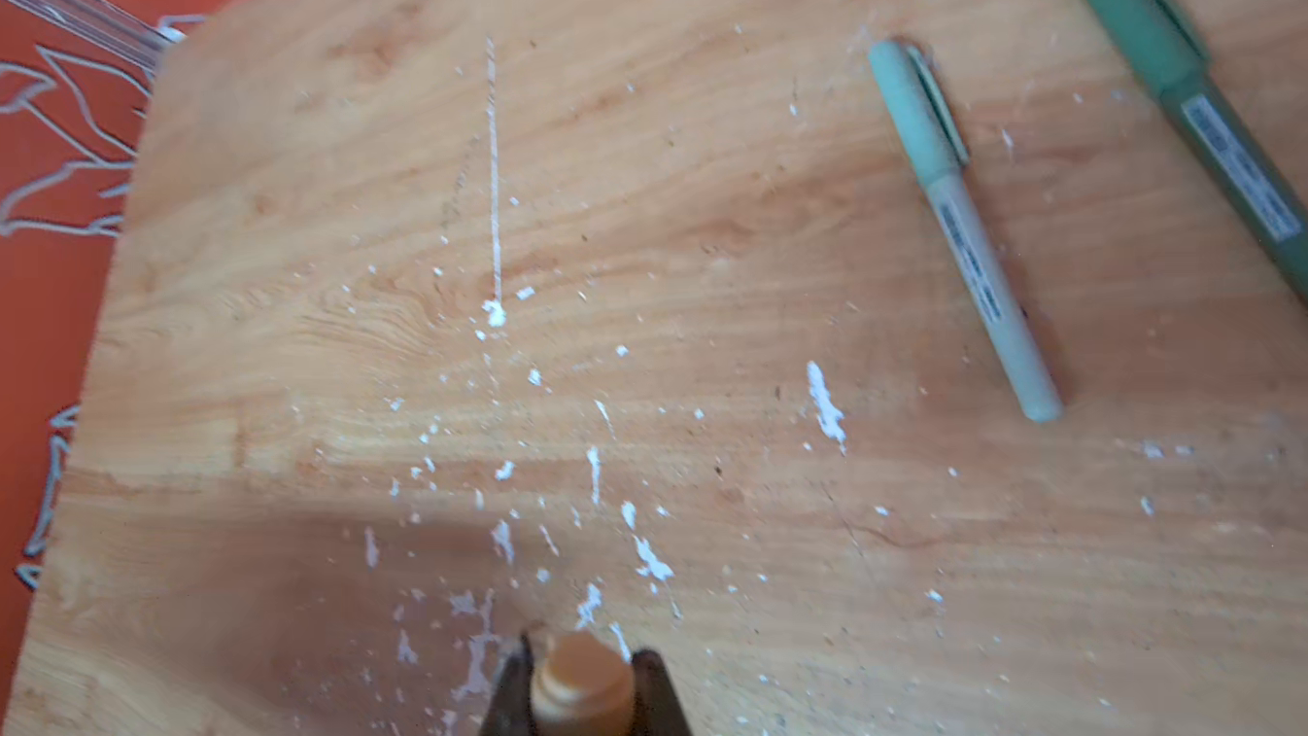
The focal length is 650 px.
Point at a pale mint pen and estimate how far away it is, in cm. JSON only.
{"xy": [912, 98], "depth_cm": 23.6}
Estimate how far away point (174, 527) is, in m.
0.492
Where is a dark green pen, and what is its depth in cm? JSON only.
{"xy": [1153, 33], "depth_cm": 19.9}
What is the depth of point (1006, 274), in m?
0.215
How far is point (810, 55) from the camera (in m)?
0.275
